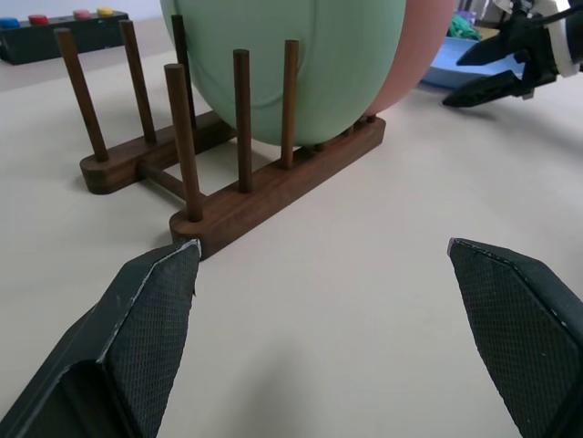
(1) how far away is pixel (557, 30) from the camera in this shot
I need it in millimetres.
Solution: 329 millimeters
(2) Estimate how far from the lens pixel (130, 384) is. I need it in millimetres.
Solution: 62 millimeters
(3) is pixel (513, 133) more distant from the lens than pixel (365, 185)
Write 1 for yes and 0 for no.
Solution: 1
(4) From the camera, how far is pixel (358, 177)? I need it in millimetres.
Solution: 284 millimeters
